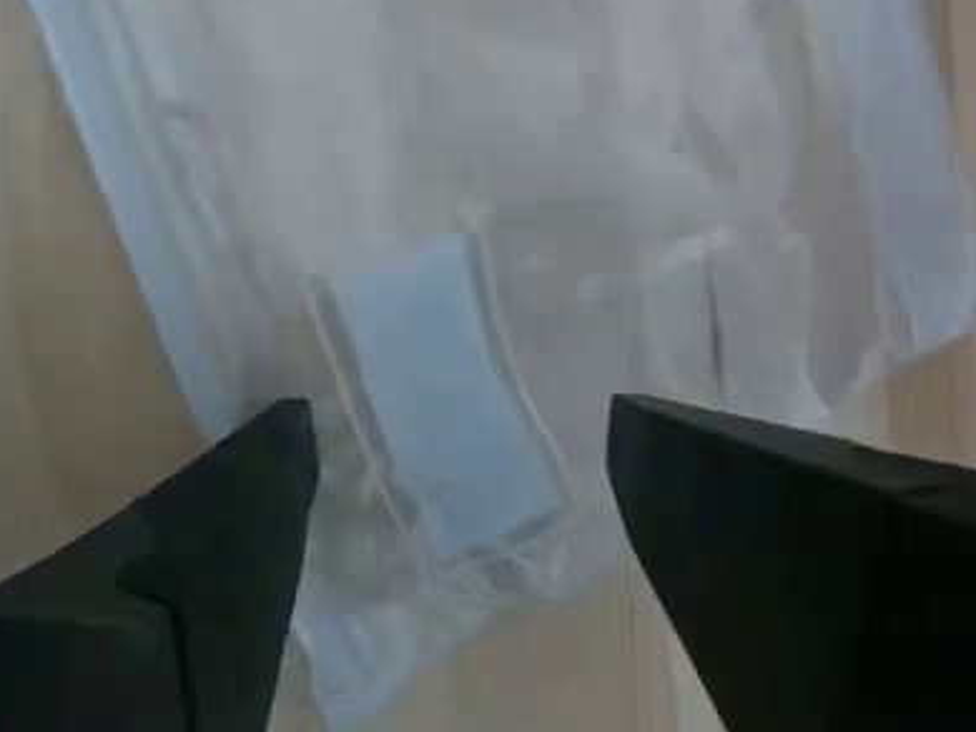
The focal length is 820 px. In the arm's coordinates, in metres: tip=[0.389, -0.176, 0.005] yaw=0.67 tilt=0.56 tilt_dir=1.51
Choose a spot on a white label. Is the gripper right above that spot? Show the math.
White label: at (437, 397)
Spot straight below the gripper: (458, 425)
Gap right in the picture ~ 0.002 m
Gap up in the picture ~ 0.002 m
Picture right, in the arm's axes = (cos(yaw), sin(yaw)) = (cos(0.67), sin(0.67)) = (0.784, 0.621)
Picture up, in the arm's axes = (-sin(yaw), cos(yaw)) = (-0.621, 0.784)
Move = gap right * picture right + gap up * picture up = 0.002 * (0.784, 0.621) + 0.002 * (-0.621, 0.784) = (0.000, 0.003) m
New position = tip + move = (0.389, -0.176) + (0.000, 0.003) = (0.389, -0.173) m
Distance to move = sqrt(0.000**2 + 0.003**2) = 0.003 m
Lined up (within 0.02 m)? 0.003 < 0.02, so yes
